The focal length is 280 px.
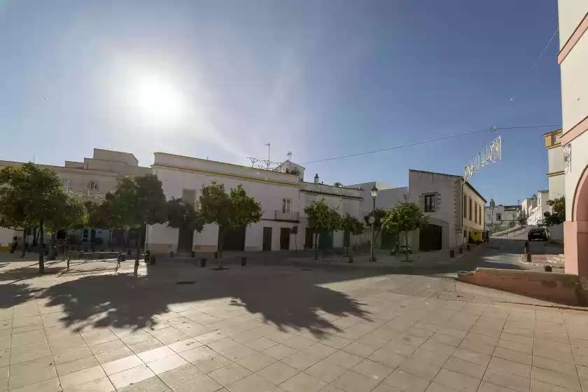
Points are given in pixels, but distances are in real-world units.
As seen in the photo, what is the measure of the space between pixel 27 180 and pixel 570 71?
1902 centimetres

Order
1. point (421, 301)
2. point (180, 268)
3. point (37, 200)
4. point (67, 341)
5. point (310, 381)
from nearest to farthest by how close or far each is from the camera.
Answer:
point (310, 381)
point (67, 341)
point (421, 301)
point (37, 200)
point (180, 268)

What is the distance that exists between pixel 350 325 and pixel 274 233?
22043 mm

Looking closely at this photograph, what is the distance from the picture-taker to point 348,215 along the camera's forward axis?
23062 millimetres

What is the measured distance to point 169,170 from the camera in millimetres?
22906

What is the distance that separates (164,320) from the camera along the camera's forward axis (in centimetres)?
598

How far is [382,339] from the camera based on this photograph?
5.12 meters

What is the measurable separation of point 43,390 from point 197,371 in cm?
173

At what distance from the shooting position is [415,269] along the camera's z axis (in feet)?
49.4

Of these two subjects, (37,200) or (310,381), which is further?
(37,200)

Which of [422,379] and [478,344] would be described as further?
[478,344]

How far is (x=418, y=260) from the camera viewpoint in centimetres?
1889

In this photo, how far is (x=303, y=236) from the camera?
97.3 feet

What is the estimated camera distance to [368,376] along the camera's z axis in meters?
3.78

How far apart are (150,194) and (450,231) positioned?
24.5 m

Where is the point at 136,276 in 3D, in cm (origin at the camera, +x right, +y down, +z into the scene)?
(-656, 334, 1174)

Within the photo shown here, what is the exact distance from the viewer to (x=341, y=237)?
3195 cm

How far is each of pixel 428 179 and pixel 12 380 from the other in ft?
97.9

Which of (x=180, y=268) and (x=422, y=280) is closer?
(x=422, y=280)

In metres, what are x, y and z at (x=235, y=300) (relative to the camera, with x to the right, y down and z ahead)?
(-1.63, 2.92, 7.86)

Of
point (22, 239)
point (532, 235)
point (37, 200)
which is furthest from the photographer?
point (532, 235)

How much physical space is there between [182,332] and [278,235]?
22634 mm

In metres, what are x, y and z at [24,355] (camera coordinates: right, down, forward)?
(-4.10, 2.42, 4.29)
